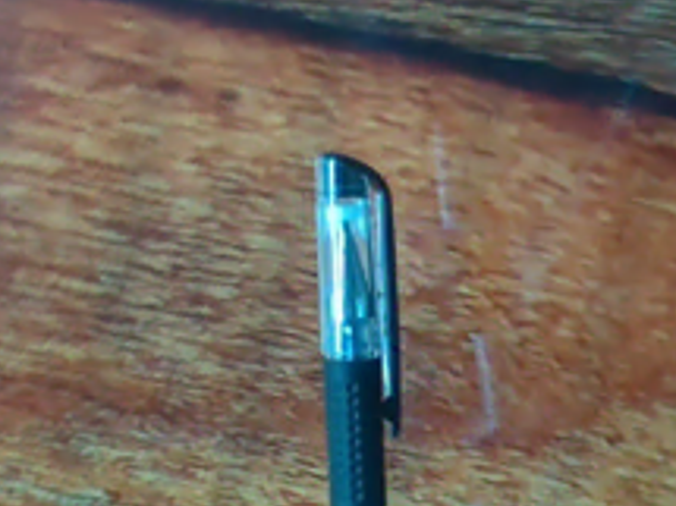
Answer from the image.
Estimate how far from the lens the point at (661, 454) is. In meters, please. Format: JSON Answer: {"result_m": 0.337}
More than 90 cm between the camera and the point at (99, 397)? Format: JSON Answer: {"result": false}
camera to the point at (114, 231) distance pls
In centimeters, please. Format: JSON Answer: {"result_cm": 35.5}
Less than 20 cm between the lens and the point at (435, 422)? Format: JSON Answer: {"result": false}
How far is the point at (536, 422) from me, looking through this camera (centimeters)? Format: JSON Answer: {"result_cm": 34.2}
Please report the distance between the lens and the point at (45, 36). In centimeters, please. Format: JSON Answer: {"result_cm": 35.2}
